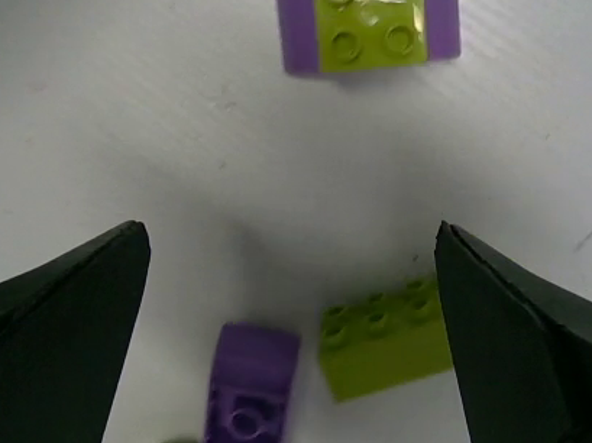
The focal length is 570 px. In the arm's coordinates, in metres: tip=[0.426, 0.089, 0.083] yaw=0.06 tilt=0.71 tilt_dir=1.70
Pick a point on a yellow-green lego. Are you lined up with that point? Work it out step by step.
Yellow-green lego: pixel (382, 342)
Where the gripper would land if lowered straight down: (309, 185)
Error right in the picture ≈ 0.028 m
Error up in the picture ≈ -0.049 m
Picture right, in the arm's axes = (cos(yaw), sin(yaw)) = (cos(0.06), sin(0.06)) = (0.998, 0.060)
Picture up, in the arm's axes = (-sin(yaw), cos(yaw)) = (-0.060, 0.998)
Move = error right × picture right + error up × picture up = 0.028 × (0.998, 0.060) + (-0.049) × (-0.060, 0.998) = (0.031, -0.047) m
New position = tip + move = (0.426, 0.089) + (0.031, -0.047) = (0.457, 0.042) m
Length of the move = √(0.031² + (-0.047)²) = 0.056 m
Lined up (within 0.02 m)? 0.056 ≥ 0.02, so no
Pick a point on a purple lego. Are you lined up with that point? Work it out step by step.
Purple lego: pixel (254, 356)
Where the gripper would land if lowered straight down: (309, 185)
Error right in the picture ≈ -0.020 m
Error up in the picture ≈ -0.064 m
Picture right, in the arm's axes = (cos(yaw), sin(yaw)) = (cos(0.06), sin(0.06)) = (0.998, 0.060)
Picture up, in the arm's axes = (-sin(yaw), cos(yaw)) = (-0.060, 0.998)
Move = error right × picture right + error up × picture up = -0.020 × (0.998, 0.060) + (-0.064) × (-0.060, 0.998) = (-0.016, -0.065) m
New position = tip + move = (0.426, 0.089) + (-0.016, -0.065) = (0.410, 0.024) m
Length of the move = √((-0.016)² + (-0.065)²) = 0.067 m
Lined up (within 0.02 m)? 0.067 ≥ 0.02, so no
